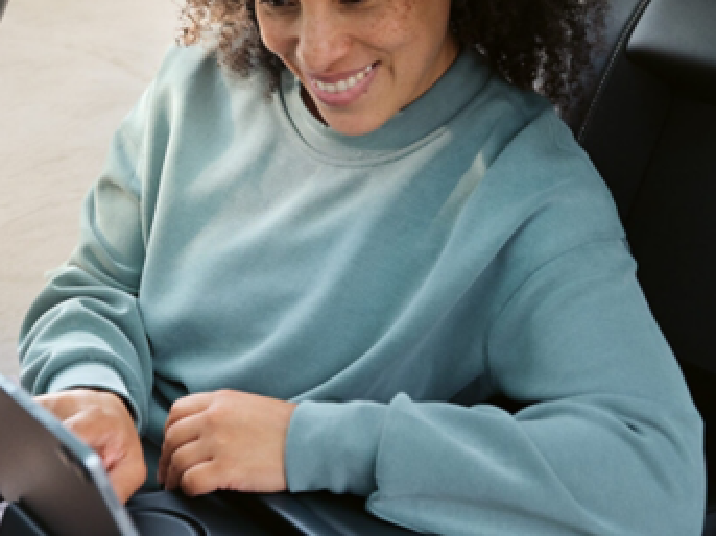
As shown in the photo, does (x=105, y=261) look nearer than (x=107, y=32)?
Yes

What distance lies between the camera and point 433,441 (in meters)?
1.11

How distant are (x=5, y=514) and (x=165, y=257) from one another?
1.40ft

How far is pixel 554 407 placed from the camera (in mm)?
1130

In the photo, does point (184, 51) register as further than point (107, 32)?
No

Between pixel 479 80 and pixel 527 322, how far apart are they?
27cm

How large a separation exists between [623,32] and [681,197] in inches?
7.3

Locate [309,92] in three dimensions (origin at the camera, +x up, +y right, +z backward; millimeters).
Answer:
(164, -45, -1377)

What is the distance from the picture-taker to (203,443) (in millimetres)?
1157

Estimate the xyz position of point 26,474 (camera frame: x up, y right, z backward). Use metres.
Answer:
(-0.14, -0.22, -0.95)

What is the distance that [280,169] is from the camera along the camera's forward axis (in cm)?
138

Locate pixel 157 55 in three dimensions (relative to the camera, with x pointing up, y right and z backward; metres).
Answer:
(0.66, -0.62, -4.54)

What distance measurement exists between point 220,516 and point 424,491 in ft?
0.54

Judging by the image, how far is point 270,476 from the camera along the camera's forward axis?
1156 mm

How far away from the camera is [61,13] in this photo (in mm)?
4876

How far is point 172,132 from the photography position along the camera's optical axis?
1.45 metres

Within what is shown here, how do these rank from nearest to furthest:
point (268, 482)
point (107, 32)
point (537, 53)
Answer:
point (268, 482) < point (537, 53) < point (107, 32)

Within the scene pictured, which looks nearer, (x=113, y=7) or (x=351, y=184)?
(x=351, y=184)

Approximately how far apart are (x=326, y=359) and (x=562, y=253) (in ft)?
0.77

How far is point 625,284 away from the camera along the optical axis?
1.19 metres

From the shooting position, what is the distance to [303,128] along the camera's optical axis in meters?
1.38

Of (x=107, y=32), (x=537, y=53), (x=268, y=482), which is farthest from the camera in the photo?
(x=107, y=32)

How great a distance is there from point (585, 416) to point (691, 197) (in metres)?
0.45
